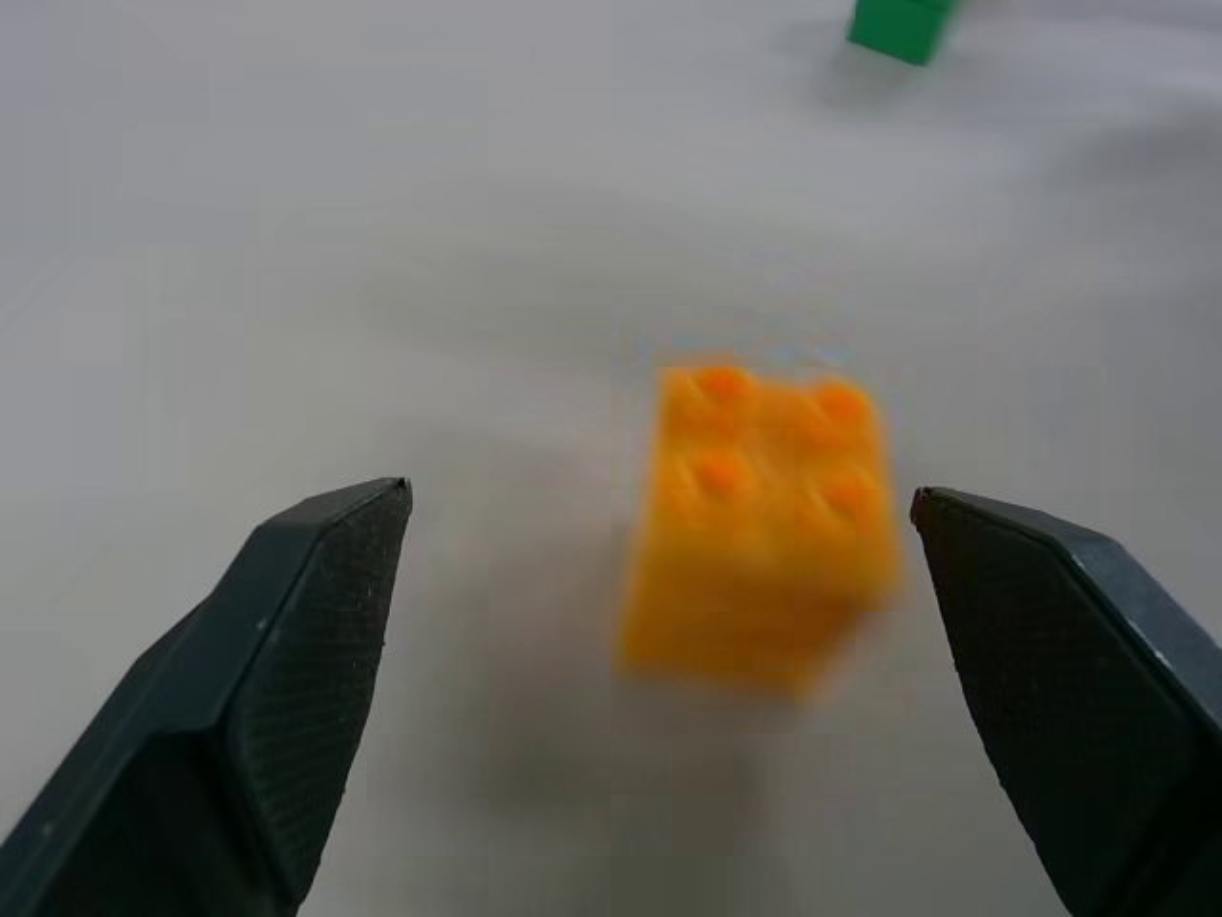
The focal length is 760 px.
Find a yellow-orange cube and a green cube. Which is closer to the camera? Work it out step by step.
Yellow-orange cube: pixel (766, 545), depth ~ 9.5 cm
Green cube: pixel (905, 29), depth ~ 25.4 cm
Comparison: 9.5 < 25.4
Closer: yellow-orange cube
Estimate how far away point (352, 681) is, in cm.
7.8
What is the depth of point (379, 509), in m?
0.089
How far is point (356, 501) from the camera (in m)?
0.085
